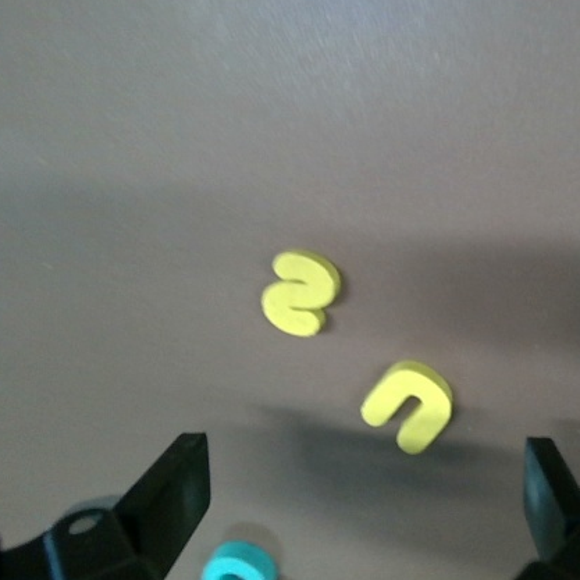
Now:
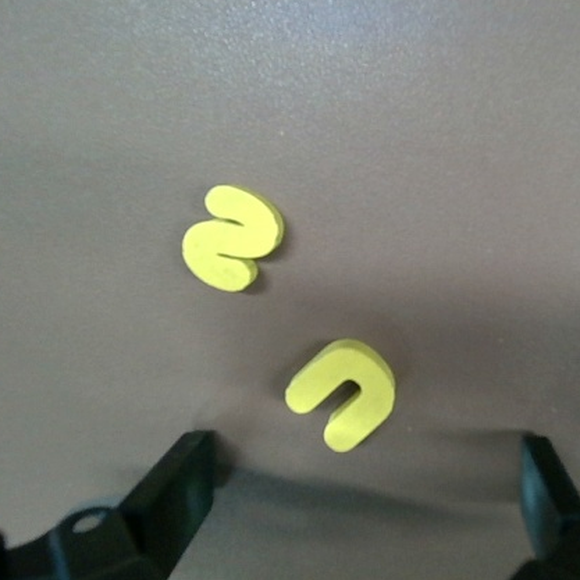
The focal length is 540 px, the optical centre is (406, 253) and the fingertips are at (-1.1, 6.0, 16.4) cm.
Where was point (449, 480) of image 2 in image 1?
[511, 467]
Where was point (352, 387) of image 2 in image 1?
[415, 401]
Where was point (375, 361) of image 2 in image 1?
[430, 378]
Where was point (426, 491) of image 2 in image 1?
[492, 478]
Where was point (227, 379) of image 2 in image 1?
[312, 403]
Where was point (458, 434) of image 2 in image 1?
[512, 429]
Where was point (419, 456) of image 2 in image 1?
[481, 450]
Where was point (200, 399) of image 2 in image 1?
[293, 419]
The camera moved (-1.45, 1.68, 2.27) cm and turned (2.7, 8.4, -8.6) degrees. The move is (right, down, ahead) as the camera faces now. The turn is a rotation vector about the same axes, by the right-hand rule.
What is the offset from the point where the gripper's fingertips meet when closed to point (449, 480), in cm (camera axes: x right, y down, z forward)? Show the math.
Same point in image 1: (511, 467)
Lens distortion: small
With the camera's turn undone = (511, 467) rotated by (-2.7, -8.4, 8.6) degrees = (397, 501)
Parallax in x = 397 - 449 = -52 px
Pixels from centre = 397 - 406 = -9 px
Depth = (focal length * move right - pixels from centre * move ahead) / parallax = (540 * (-1.45) - (-9) * 2.27) / (-52) = (-783 - (-20.43)) / (-52) = -762.57 / (-52) = 14.7 cm
Right of the camera = (x - centre x) * depth / focal length = (449 - 406) * 14.7 / 540 = 1.2 cm
Down from the camera = (y - centre y) * depth / focal length = (480 - 253) * 14.7 / 540 = 6.2 cm
From the fingertips = (right, down, depth) - fingertips = (1.2, 6.2, 14.7) - (-1.1, 6.0, 16.4) = (2.3, 0.2, -1.7) cm
Between the fingers? maybe
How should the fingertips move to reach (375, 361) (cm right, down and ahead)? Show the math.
Same point in image 1: (430, 378)
Lens distortion: small
With the camera's turn undone = (430, 378) rotated by (-2.7, -8.4, 8.6) degrees = (329, 402)
Parallax in x = 329 - 375 = -46 px
Pixels from centre = 329 - 406 = -77 px
Depth = (focal length * move right - pixels from centre * move ahead) / parallax = (540 * (-1.45) - (-77) * 2.27) / (-46) = (-783 - (-174.79)) / (-46) = -608.21 / (-46) = 13.2 cm
Right of the camera = (x - centre x) * depth / focal length = (375 - 406) * 13.2 / 540 = -0.8 cm
Down from the camera = (y - centre y) * depth / focal length = (361 - 253) * 13.2 / 540 = 2.6 cm
From the fingertips = (right, down, depth) - fingertips = (-0.8, 2.6, 13.2) - (-1.1, 6.0, 16.4) = (0.3, -3.4, -3.2) cm
Between the fingers? no
